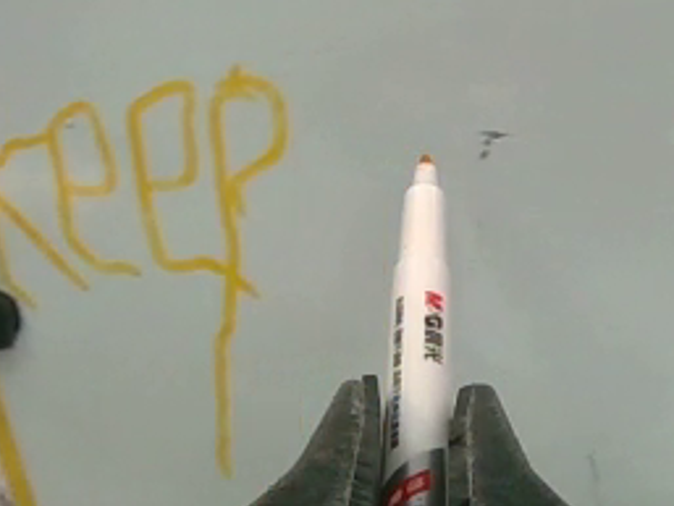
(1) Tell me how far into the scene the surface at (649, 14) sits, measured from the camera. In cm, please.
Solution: 19 cm
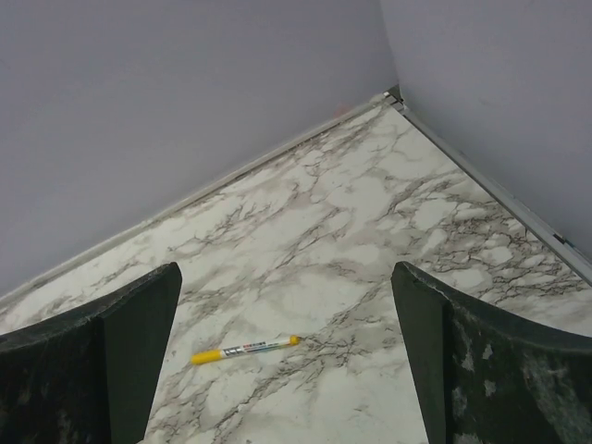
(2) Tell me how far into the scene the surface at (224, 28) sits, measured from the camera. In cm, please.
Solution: 55 cm
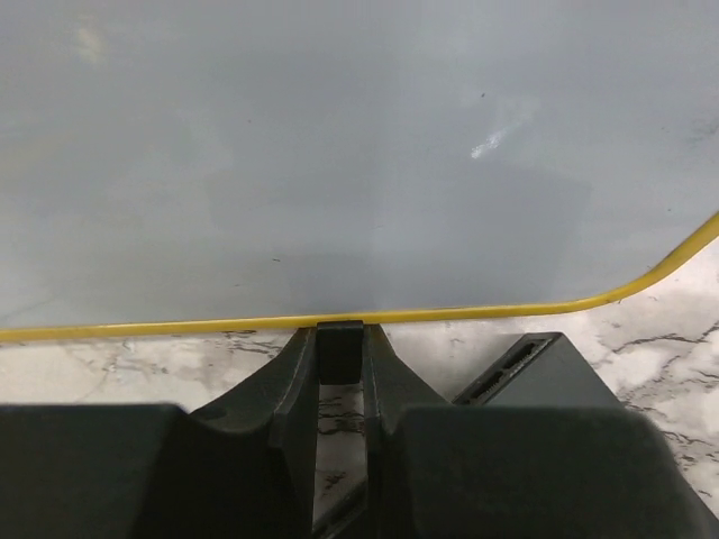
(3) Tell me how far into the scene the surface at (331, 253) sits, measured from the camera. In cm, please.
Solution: 16 cm
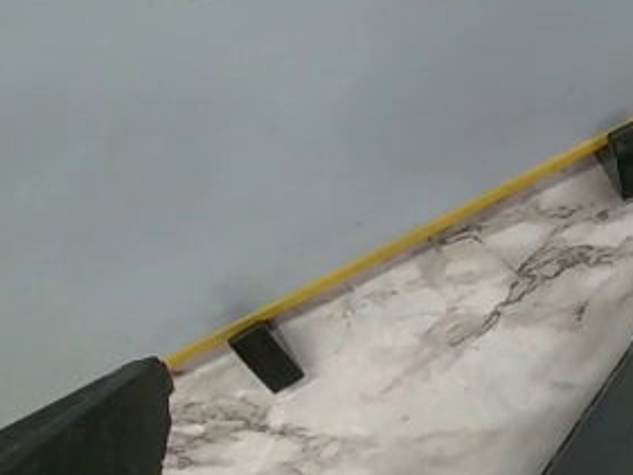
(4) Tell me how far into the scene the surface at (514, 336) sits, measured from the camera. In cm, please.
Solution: 31 cm
